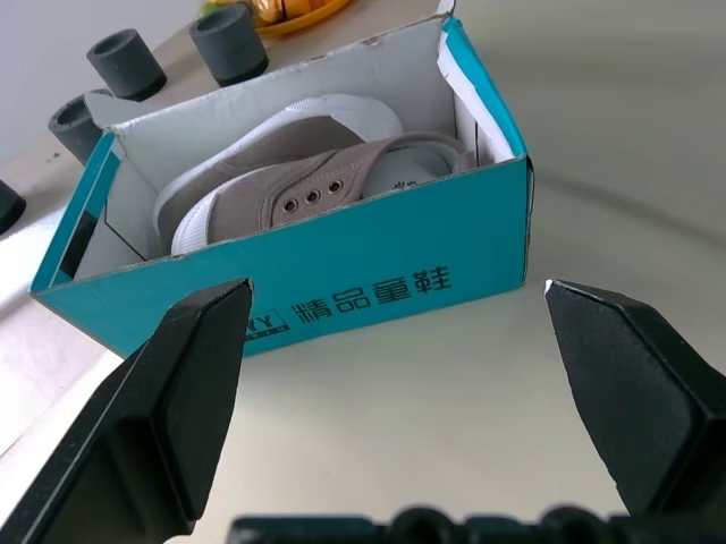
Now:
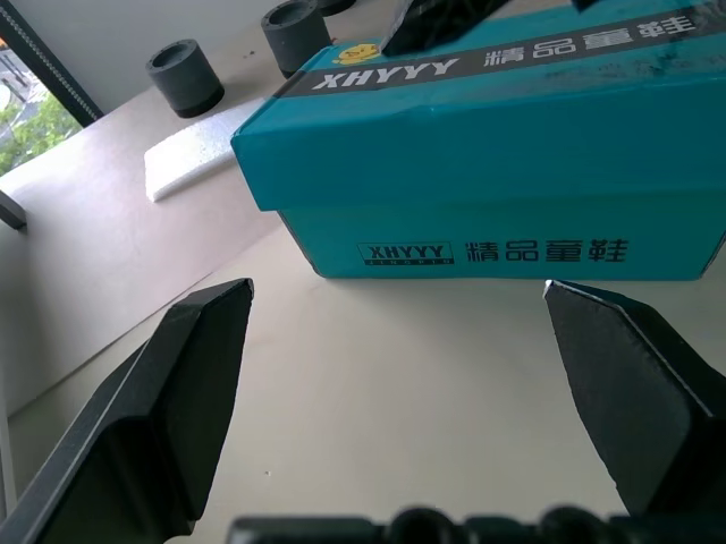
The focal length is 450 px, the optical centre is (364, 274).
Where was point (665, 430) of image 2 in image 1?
on the gripper
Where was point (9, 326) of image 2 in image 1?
out of view
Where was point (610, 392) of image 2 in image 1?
on the gripper
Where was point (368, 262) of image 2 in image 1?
hidden
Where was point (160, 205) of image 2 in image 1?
out of view
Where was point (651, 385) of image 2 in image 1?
on the gripper
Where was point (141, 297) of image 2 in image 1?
out of view
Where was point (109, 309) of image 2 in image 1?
out of view
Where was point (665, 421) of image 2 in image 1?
on the gripper
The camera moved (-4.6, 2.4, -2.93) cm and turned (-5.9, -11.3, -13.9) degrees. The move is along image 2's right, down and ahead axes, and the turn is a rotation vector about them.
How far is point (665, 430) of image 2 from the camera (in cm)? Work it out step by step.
Match in image 1: it moves with the camera, so can't triangulate
Depth by eye ≈ 6.3 cm
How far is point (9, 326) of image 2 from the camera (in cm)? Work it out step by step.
Match in image 1: out of view, so can't triangulate
Depth by eye ≈ 30.7 cm
